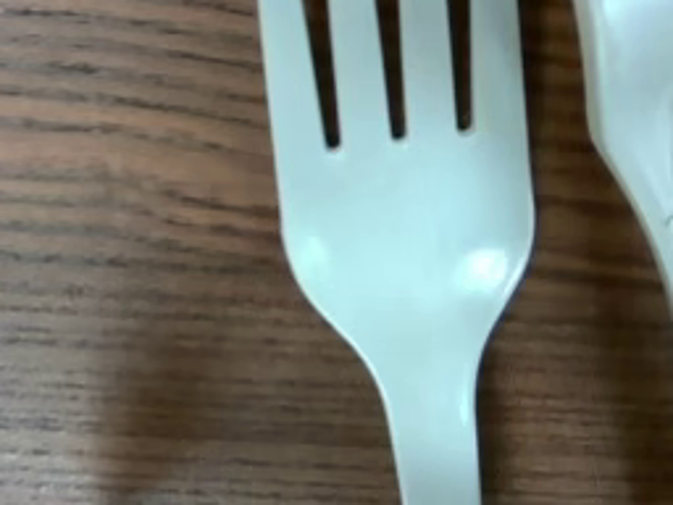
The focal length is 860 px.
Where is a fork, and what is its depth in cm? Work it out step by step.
Pixel: (403, 209)
Edges: (306, 293), (518, 276)
Size in pixels = sqrt((518 - 306)**2 + (293 - 276)**2) = 213 px
Real size ~ 2.3 cm
Distance from the camera = focal length * real size / size in pixels = 860 * 2.3 / 213 = 9.3 cm
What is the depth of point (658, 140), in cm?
8.0
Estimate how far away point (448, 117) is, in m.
0.088
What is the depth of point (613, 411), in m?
0.104
